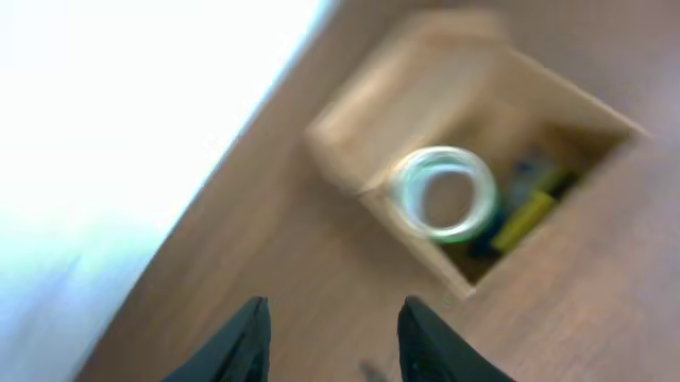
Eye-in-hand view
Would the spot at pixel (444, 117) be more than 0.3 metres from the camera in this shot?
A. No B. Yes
B
